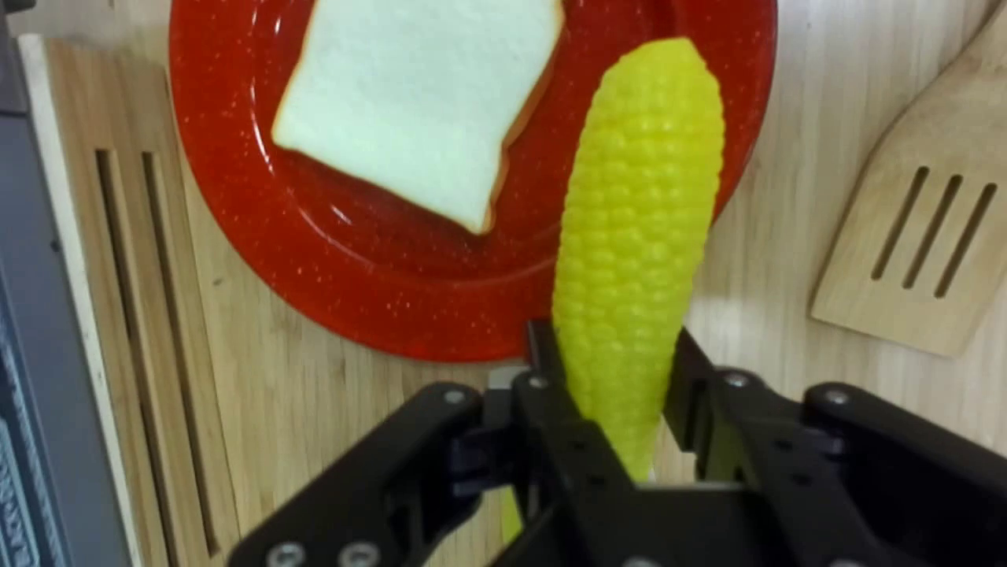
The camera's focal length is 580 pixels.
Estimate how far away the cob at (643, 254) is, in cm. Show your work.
Physical size ≈ 3.4 cm
Edges: (560, 235), (696, 267)
Apparent size = √((696 − 560)² + (267 − 235)²) = 140 px
Distance from the camera = focal length × physical size ÷ apparent size = 580 × 3.4 ÷ 140 = 14.1 cm
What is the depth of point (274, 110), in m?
0.272
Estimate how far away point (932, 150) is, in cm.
21.1
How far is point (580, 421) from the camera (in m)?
0.105
